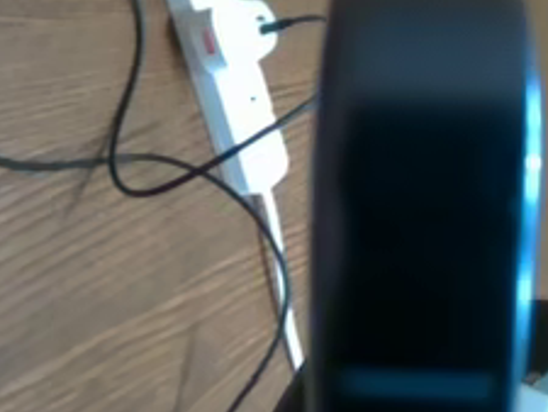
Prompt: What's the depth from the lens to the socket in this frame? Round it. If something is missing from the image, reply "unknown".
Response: It's about 58 cm away.

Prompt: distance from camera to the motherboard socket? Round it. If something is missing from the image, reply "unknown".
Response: unknown

